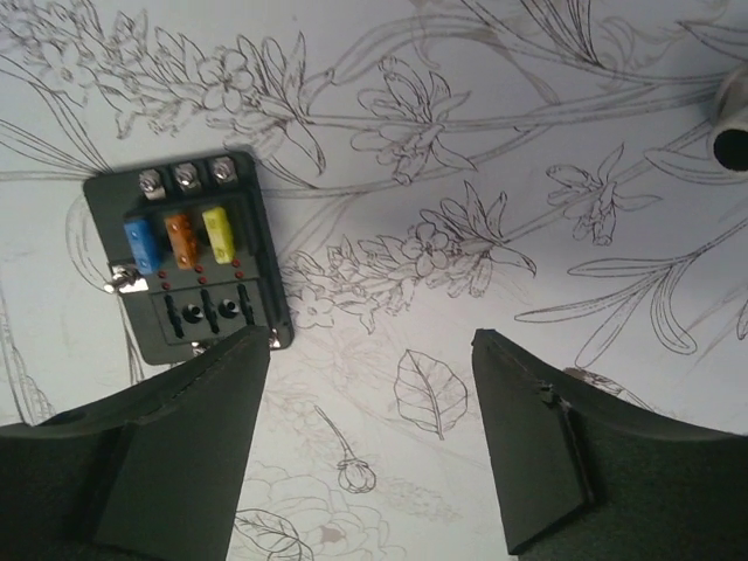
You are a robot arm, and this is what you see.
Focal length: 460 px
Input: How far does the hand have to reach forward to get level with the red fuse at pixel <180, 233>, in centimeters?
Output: The red fuse at pixel <180, 233> is 3.7 cm ahead.
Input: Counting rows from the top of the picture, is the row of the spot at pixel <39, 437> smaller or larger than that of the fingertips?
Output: The row number is larger for the spot at pixel <39, 437>.
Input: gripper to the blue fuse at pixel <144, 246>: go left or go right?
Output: Left, as far as I can tell.
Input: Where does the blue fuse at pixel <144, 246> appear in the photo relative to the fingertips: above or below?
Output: In the photo, the blue fuse at pixel <144, 246> is above the fingertips.
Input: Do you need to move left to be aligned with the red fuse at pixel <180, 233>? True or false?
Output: true
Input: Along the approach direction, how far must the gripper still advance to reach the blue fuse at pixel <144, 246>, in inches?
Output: I'd say 1.3 in.
